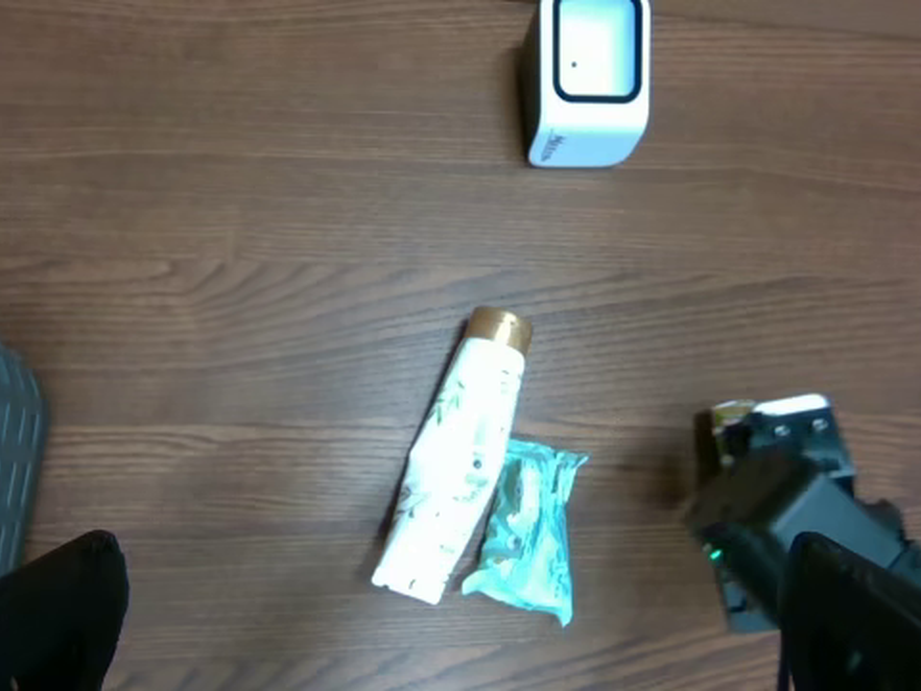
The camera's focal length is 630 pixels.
end-effector offset to the green tea packet at (522, 576): 5.4 cm right, 25.6 cm down, 24.2 cm forward.
